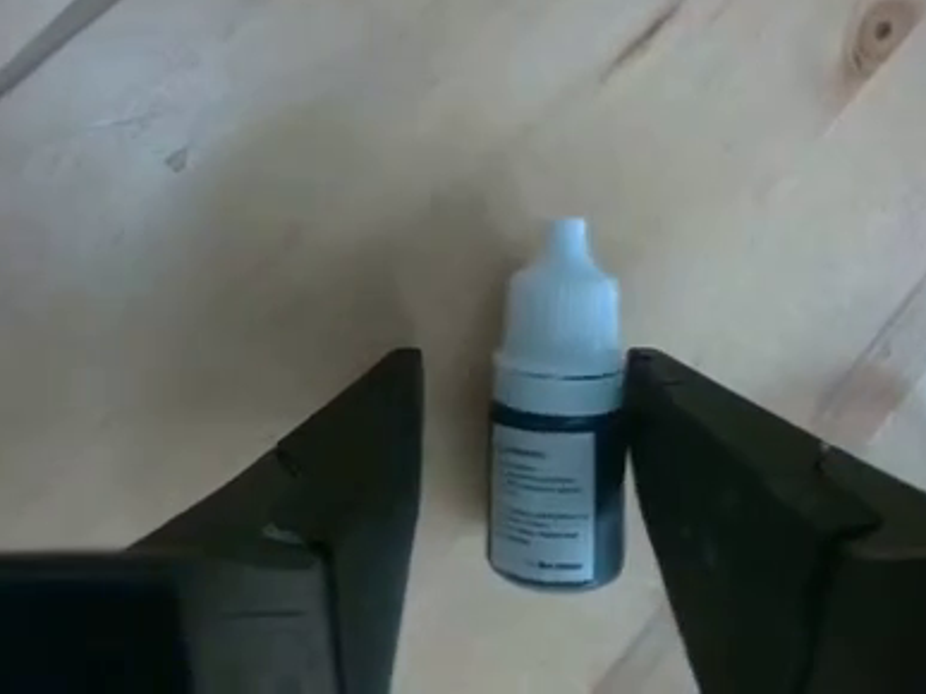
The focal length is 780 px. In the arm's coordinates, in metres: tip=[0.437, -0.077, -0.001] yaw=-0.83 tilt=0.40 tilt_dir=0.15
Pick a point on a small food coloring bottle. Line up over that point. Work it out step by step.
Small food coloring bottle: pixel (558, 439)
Where the gripper would land: (541, 393)
Error right in the image: about -0.001 m
Error up in the image: about -0.003 m
Image right, in the arm's axes = (cos(yaw), sin(yaw)) = (cos(-0.83), sin(-0.83)) = (0.675, -0.738)
Image up, in the arm's axes = (-sin(yaw), cos(yaw)) = (0.738, 0.675)
Move = error right * image right + error up * image up = -0.001 * (0.675, -0.738) + (-0.003) * (0.738, 0.675) = (-0.003, -0.001) m
Goal = tip + move = (0.437, -0.077) + (-0.003, -0.001) = (0.434, -0.078) m
Length of the move = sqrt((-0.003)^2 + (-0.001)^2) = 0.003 m
Lined up before moving (within 0.02 m)? 0.003 < 0.02, so yes
